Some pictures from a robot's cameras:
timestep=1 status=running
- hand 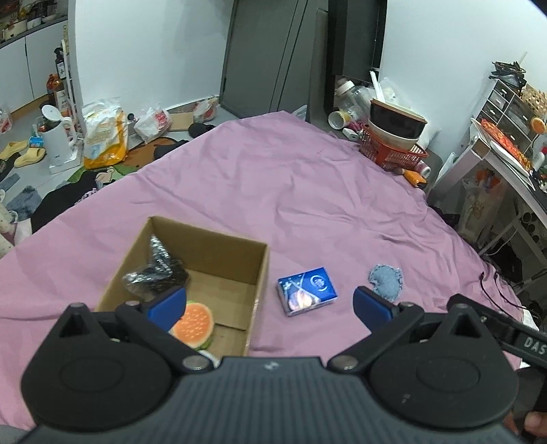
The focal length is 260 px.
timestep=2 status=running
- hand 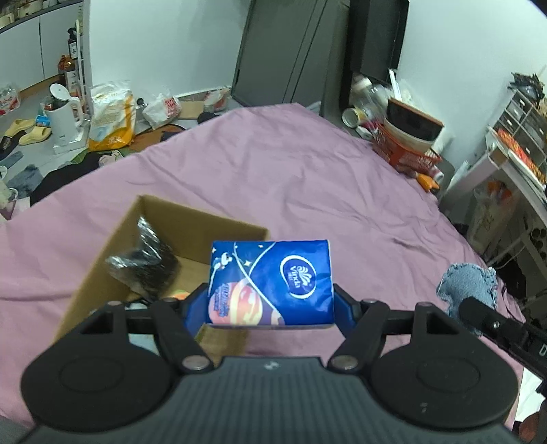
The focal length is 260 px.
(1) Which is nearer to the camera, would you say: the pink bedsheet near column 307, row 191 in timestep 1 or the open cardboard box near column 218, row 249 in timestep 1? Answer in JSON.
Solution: {"value": "open cardboard box"}
